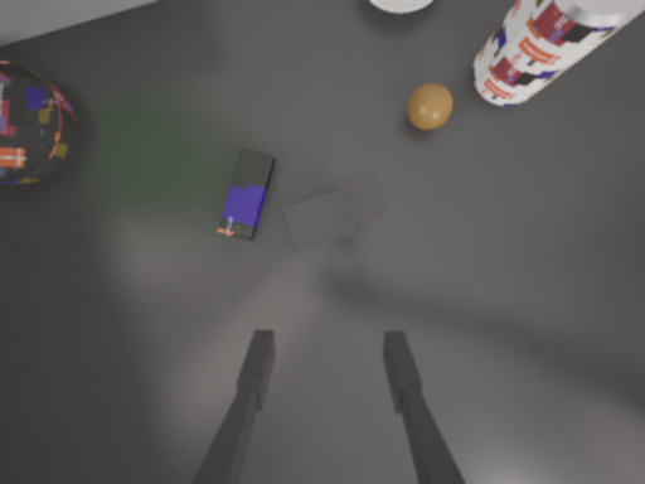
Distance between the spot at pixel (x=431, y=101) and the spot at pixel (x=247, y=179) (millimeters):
187
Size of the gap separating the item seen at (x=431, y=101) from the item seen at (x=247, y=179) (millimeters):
138
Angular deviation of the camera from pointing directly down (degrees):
4
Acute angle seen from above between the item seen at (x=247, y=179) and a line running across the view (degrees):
74
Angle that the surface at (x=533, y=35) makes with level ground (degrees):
90
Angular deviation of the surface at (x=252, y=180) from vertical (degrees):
90
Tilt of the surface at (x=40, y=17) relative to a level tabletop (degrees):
90
